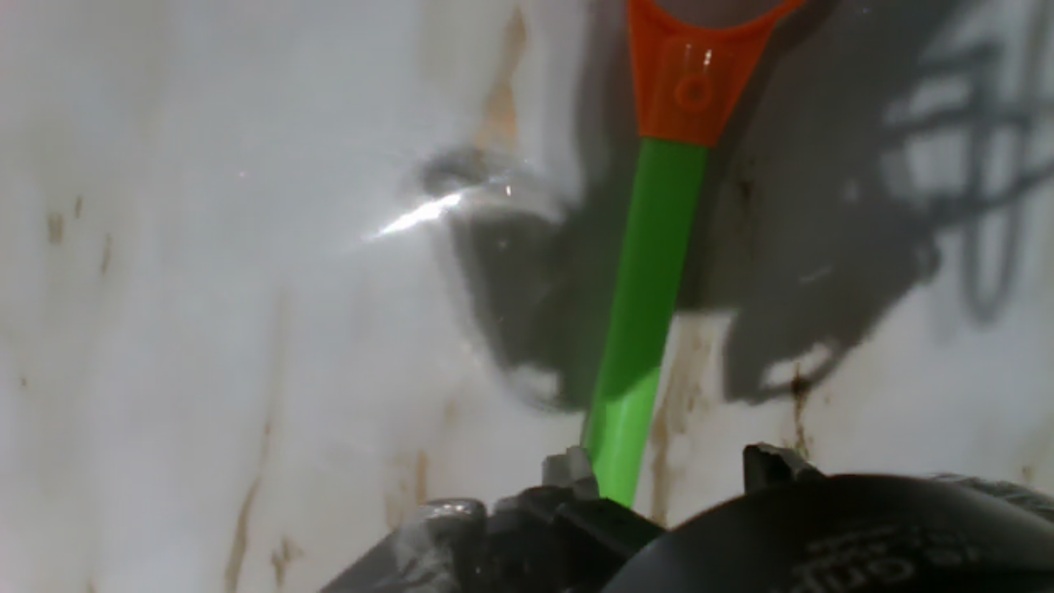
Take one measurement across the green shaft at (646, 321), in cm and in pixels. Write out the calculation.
True size ≈ 1.7 cm
Edges: (612, 315), (667, 326)
Size in pixels = √((667 − 612)² + (326 − 315)²) = 56 px
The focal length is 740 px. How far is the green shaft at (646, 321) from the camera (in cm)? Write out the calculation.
Distance from the camera = focal length × true size ÷ size in pixels = 740 × 1.7 ÷ 56 = 22.5 cm
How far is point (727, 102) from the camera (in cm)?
20.9
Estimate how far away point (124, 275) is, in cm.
24.0
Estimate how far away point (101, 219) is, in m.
0.234
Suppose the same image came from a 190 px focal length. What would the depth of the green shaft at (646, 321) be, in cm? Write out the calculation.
Distance from the camera = focal length × true size ÷ size in pixels = 190 × 1.7 ÷ 56 = 5.8 cm
